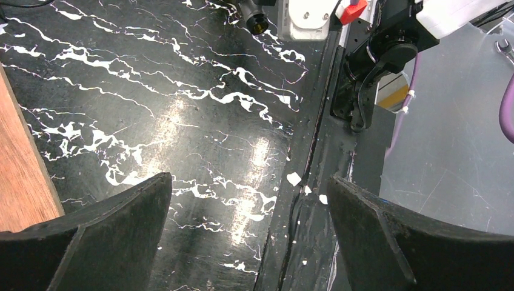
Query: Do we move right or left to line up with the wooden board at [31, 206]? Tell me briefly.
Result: From what I can see, left.
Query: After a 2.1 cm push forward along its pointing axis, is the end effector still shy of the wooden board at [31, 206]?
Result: yep
